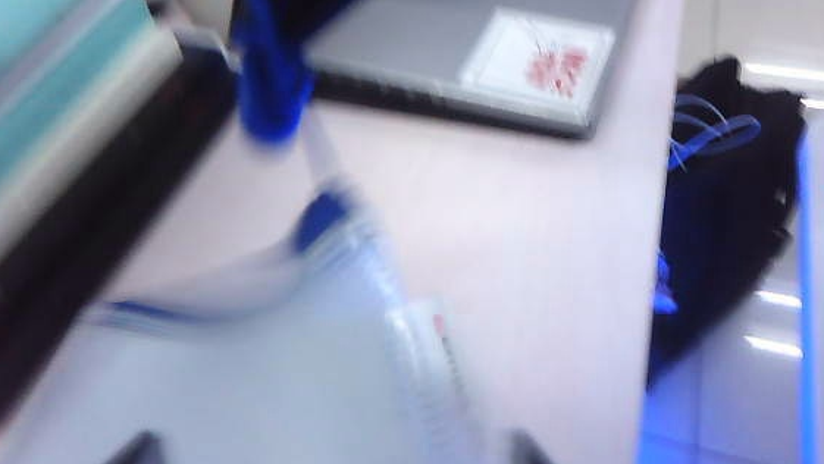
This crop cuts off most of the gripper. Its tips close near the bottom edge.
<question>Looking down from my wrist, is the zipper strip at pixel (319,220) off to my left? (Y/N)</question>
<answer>Y</answer>
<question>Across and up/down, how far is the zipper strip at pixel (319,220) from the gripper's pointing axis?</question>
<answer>Shift 4.5 cm left and 15.1 cm down.</answer>
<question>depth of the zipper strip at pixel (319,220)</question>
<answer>It's 43.5 cm away.</answer>
